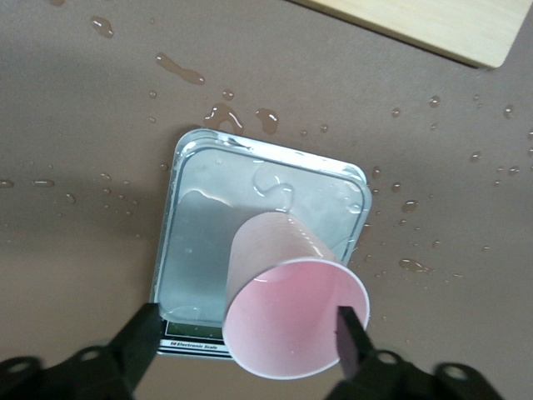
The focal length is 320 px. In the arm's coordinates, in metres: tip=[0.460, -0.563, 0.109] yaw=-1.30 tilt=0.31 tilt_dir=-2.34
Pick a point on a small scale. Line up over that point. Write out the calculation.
Small scale: at (207, 242)
Going straight down, the gripper lands at: (234, 230)
Error right in the image ≈ -0.020 m
Error up in the image ≈ 0.010 m, ignoring height (the point only appears below the landing spot because of the viewpoint)
Image right, in the arm's axes = (cos(yaw), sin(yaw)) = (cos(-1.30), sin(-1.30)) = (0.267, -0.964)
Image up, in the arm's axes = (-sin(yaw), cos(yaw)) = (0.964, 0.267)
Move = error right × image right + error up × image up = -0.020 × (0.267, -0.964) + 0.010 × (0.964, 0.267) = (0.004, 0.022) m
New position = tip + move = (0.460, -0.563) + (0.004, 0.022) = (0.464, -0.541) m
Length of the move = √(0.004² + 0.022²) = 0.022 m
Lined up already (within 0.02 m)? 0.022 ≥ 0.02, so no
